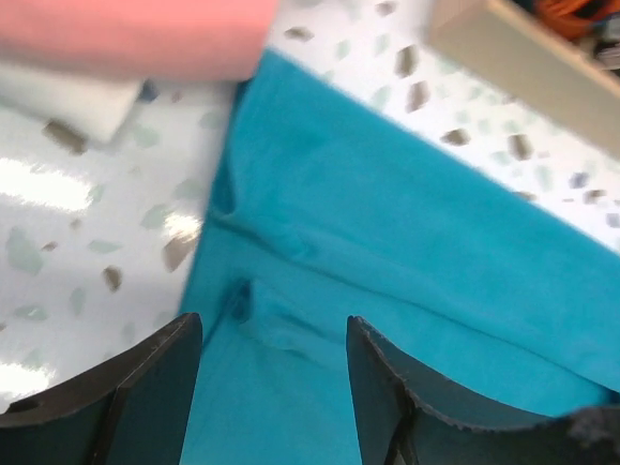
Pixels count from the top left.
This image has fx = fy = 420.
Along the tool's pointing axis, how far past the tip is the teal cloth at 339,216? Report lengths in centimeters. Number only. 10.0
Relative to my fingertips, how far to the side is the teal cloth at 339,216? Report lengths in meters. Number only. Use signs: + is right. 0.035
